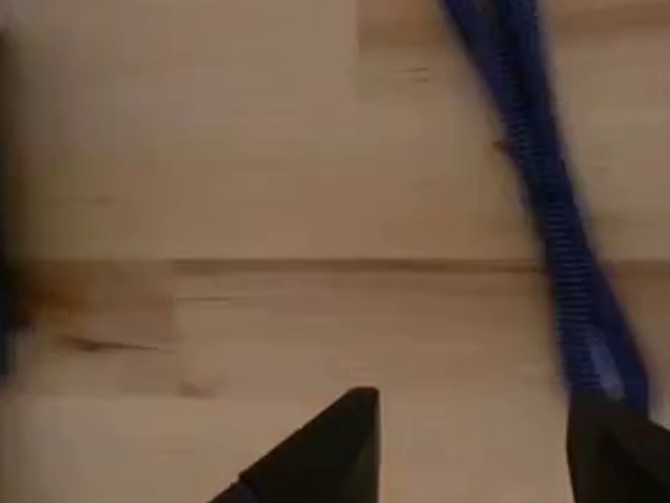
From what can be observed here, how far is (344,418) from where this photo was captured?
9.0 cm

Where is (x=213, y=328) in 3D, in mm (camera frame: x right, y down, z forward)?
(-40, 26, 248)

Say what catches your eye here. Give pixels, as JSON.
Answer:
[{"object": "purple cable", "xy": [542, 181]}]

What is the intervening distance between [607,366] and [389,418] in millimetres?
73

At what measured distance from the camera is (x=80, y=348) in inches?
10.09

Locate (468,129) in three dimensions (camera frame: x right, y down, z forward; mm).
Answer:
(42, -38, 227)

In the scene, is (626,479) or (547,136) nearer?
(626,479)

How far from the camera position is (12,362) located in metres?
0.238

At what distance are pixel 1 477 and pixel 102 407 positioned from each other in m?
0.047

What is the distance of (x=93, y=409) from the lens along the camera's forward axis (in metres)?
0.258

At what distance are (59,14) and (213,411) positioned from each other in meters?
0.137

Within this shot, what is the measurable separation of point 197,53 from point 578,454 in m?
0.187

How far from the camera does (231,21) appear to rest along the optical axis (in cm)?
23.8

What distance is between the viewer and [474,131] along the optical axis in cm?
22.7

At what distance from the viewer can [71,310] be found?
0.255 m

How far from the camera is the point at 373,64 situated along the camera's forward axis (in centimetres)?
23.1

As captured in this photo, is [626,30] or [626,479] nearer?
[626,479]

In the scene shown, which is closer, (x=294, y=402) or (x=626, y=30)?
(x=626, y=30)
